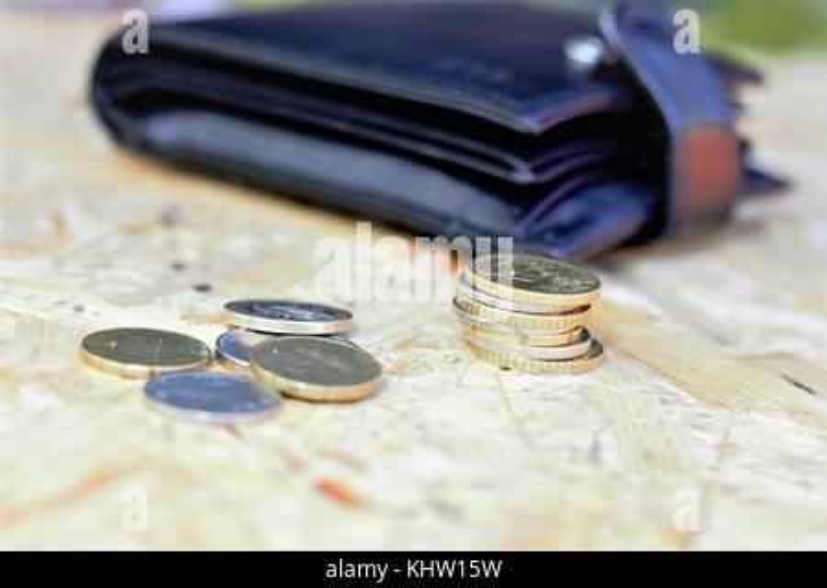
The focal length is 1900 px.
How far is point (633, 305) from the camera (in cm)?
38.0
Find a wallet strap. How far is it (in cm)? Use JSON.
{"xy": [682, 114], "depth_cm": 40.9}
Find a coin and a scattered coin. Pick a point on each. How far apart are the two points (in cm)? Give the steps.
Coin: pixel (544, 364), depth ≈ 33.0 cm
Scattered coin: pixel (210, 397), depth ≈ 30.3 cm
Offset across the image ≈ 5.5 cm
Depth offset = 33.0 − 30.3 = 2.7 cm
Straight-line distance = √(offset across the image² + depth offset²) = √(5.5² + 2.7²) = 6.1 cm
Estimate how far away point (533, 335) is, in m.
0.331
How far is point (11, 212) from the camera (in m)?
0.405
